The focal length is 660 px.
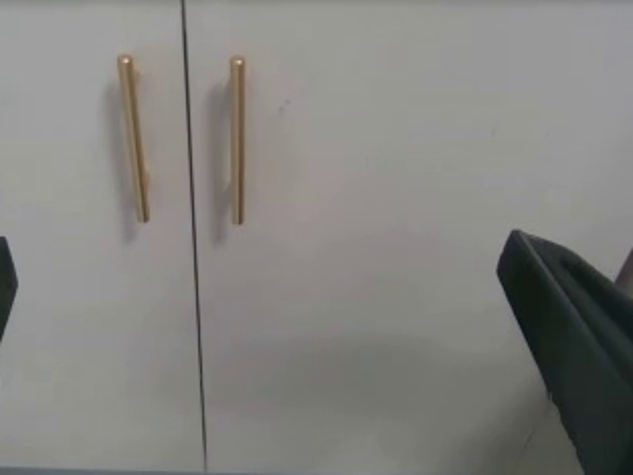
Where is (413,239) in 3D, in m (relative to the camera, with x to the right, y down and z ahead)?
(0.084, 0.003, 0.616)

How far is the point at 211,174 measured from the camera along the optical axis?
21.71 inches

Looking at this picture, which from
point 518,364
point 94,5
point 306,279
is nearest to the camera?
point 94,5

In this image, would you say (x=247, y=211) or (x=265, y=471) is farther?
(x=265, y=471)

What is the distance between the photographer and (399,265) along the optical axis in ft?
2.087

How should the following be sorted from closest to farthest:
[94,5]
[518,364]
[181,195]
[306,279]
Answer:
1. [94,5]
2. [181,195]
3. [306,279]
4. [518,364]

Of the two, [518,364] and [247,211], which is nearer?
[247,211]

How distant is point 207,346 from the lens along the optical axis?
26.89 inches

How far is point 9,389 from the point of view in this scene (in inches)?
27.58

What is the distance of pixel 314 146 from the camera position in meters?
0.543

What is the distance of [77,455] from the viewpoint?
792 mm

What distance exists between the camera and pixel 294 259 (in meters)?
0.618

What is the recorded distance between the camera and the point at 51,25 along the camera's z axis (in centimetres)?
45.7

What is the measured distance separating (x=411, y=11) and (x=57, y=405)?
0.564 metres

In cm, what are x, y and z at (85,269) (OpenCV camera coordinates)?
(-22.0, 3.0, 60.1)

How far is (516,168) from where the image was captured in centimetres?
57.9

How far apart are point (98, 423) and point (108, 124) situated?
1.341 ft

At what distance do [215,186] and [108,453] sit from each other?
433 millimetres

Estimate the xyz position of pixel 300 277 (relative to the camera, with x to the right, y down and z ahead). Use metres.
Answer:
(-0.018, 0.039, 0.634)

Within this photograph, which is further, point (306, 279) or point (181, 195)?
point (306, 279)

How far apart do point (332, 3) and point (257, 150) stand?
5.04 inches

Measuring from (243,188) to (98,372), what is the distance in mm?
293

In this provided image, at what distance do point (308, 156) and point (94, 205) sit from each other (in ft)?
0.622
